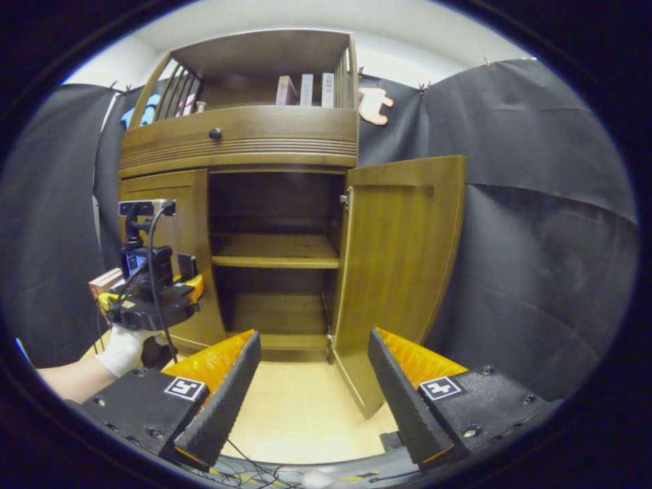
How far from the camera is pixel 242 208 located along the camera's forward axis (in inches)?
29.19

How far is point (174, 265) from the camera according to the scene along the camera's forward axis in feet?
1.35

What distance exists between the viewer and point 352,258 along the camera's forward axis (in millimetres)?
424

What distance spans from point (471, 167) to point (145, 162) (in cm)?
109.9

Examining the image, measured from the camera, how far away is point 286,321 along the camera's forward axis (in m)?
0.67

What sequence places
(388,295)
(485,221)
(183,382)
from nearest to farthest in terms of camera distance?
(183,382)
(388,295)
(485,221)

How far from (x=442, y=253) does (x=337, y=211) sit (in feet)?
1.27

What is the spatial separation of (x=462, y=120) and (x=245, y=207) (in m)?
1.05

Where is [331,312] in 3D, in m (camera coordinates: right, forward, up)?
(0.018, 0.574, -0.212)

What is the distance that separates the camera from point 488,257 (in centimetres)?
66.2

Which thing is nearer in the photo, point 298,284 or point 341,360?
point 341,360

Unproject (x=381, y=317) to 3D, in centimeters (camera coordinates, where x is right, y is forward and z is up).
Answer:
(8.6, 30.8, -12.6)

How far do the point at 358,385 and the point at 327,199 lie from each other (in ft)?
2.19

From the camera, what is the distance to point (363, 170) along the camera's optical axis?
1.138ft

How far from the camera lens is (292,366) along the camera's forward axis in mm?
570

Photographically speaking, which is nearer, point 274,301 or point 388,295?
point 388,295

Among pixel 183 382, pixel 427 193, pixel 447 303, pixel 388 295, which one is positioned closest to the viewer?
pixel 183 382

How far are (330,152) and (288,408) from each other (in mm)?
697

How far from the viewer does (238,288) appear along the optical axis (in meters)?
0.82

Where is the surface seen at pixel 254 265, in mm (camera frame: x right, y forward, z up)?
(-155, 449, -51)

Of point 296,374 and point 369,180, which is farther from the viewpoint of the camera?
point 296,374

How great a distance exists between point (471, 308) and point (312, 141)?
2.910 ft

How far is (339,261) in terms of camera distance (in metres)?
0.48
